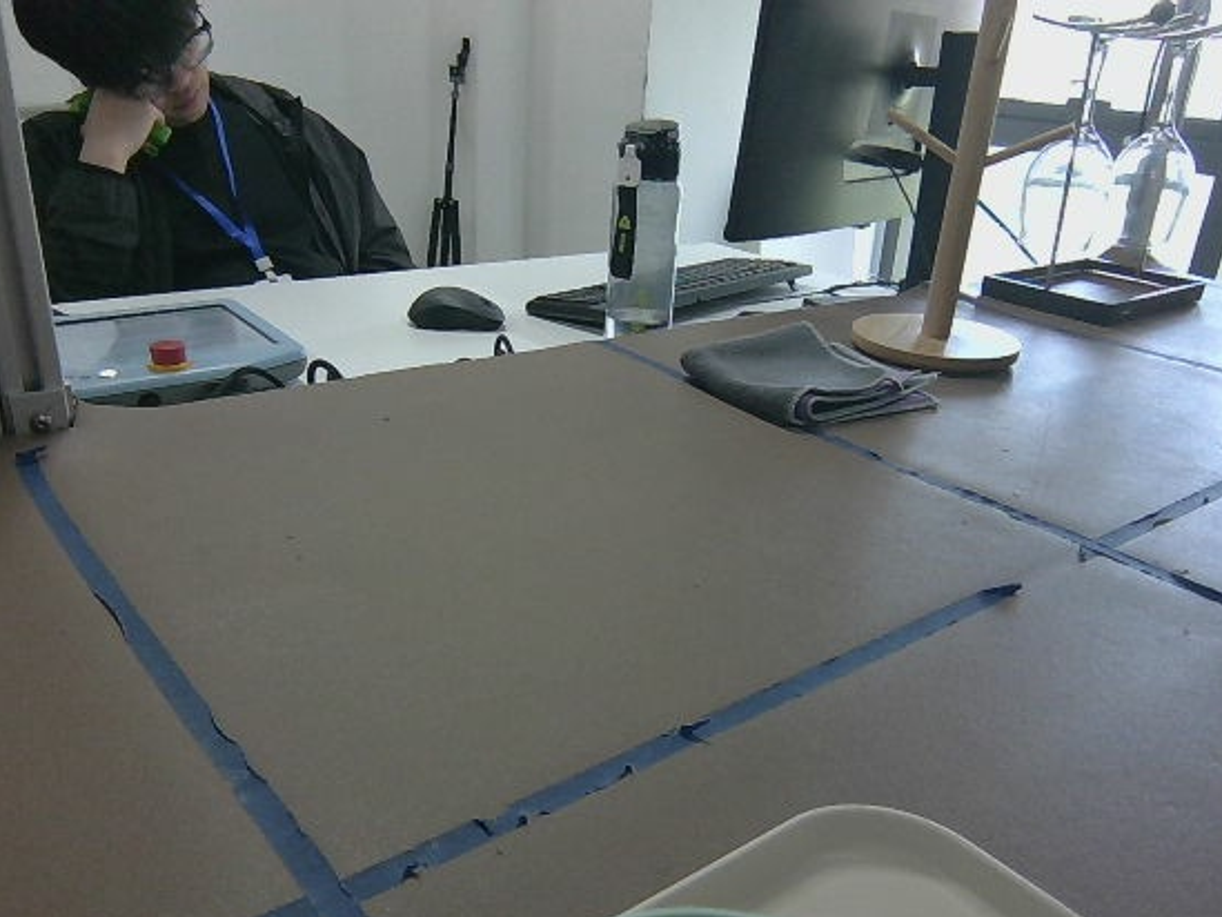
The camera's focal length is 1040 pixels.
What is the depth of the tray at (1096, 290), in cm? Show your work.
True span ≈ 17.1 cm
Edges: (999, 273), (1179, 306)
Span in pixels = √((1179 - 999)² + (306 - 273)²) = 183 px
Depth = focal length × true span / span in pixels = 1040 × 17.1 / 183 = 97.2 cm
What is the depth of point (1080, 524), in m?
0.524
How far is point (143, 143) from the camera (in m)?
1.386
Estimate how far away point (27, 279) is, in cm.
50.9
